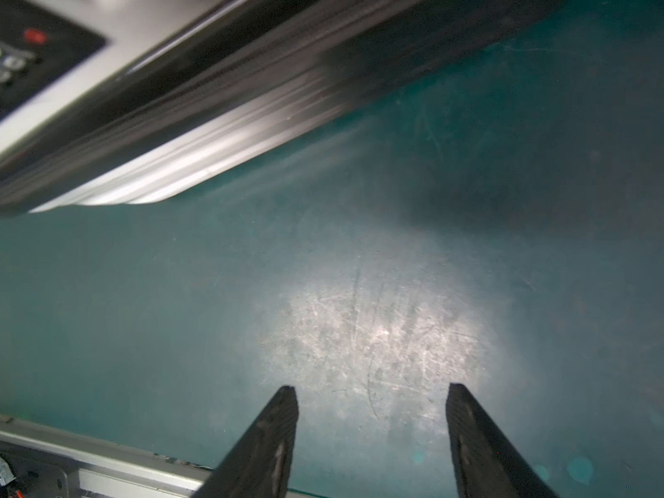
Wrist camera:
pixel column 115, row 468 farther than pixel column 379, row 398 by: 8 centimeters
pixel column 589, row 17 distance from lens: 16 centimeters
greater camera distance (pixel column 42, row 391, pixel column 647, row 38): pixel column 42, row 391
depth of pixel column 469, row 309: 20 centimeters
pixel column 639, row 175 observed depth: 16 centimeters
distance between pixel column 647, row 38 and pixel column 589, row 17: 3 centimeters
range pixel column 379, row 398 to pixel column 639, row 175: 23 centimeters
